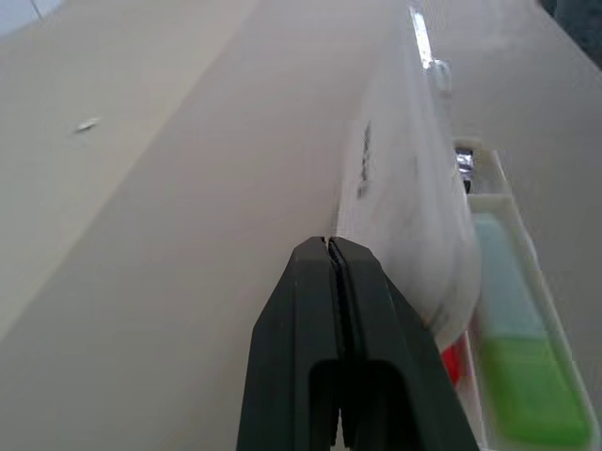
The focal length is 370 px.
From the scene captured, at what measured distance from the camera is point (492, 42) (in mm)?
378

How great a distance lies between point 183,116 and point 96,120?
0.086 m

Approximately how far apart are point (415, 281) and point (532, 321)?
0.103 m

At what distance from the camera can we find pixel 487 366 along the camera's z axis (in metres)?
0.146

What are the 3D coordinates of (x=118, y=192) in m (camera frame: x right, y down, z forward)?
(-0.130, -0.025, 0.264)

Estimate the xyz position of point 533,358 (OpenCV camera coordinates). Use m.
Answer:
(0.091, 0.051, 0.142)

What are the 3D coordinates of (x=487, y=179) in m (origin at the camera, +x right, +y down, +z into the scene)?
(0.113, -0.028, 0.222)

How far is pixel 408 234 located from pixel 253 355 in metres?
0.051

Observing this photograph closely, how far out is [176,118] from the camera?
32.9 cm

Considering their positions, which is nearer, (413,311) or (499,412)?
(413,311)

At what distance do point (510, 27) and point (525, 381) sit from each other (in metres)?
0.412

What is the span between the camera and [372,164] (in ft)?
0.457

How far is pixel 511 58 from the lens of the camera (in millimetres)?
348

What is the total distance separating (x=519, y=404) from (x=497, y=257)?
6.9cm

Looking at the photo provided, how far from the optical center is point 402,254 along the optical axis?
0.306ft

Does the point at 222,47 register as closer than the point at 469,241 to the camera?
No

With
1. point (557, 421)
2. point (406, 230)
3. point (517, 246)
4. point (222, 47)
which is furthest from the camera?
point (222, 47)

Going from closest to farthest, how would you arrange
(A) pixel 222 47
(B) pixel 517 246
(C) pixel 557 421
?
(C) pixel 557 421
(B) pixel 517 246
(A) pixel 222 47

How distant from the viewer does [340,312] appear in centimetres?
6.7

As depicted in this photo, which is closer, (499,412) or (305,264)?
(305,264)

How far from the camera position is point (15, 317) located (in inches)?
7.72

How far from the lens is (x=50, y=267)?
219 mm

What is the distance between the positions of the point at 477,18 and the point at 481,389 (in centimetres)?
44.6
